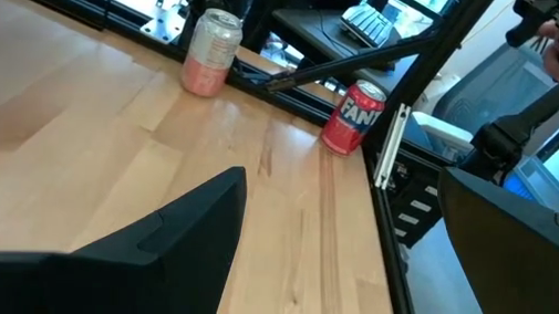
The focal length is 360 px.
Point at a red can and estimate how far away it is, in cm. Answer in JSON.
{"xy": [356, 113], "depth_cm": 55.8}
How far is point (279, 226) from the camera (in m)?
0.421
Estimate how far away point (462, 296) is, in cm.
176.5
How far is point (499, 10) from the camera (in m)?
2.576
